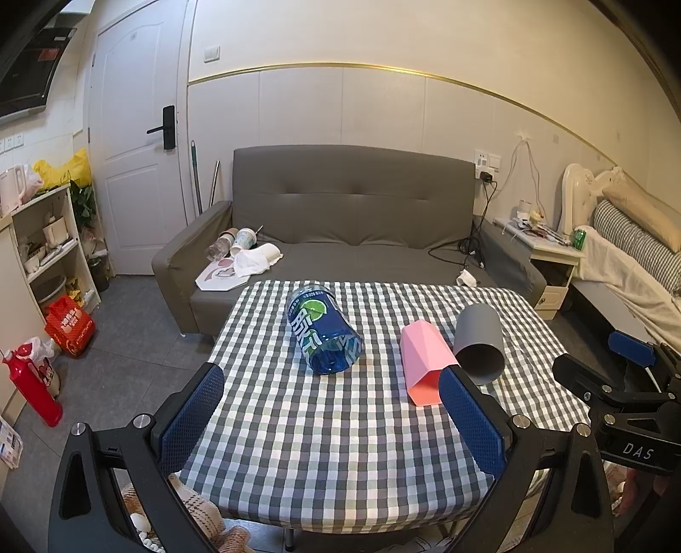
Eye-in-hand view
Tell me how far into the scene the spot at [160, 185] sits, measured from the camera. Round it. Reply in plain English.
Its depth is about 1.19 m.

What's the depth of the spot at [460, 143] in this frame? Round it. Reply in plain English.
I'd say 1.06 m.

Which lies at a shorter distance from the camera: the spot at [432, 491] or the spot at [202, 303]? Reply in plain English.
It looks like the spot at [432, 491] is nearer.

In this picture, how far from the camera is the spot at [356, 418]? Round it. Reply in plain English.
Estimated at 0.26 m.

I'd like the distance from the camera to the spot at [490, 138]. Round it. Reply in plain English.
About 1.02 m from the camera.

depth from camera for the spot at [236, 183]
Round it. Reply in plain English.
The depth is 1.10 m.

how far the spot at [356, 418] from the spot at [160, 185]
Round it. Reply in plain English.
Around 1.57 m.

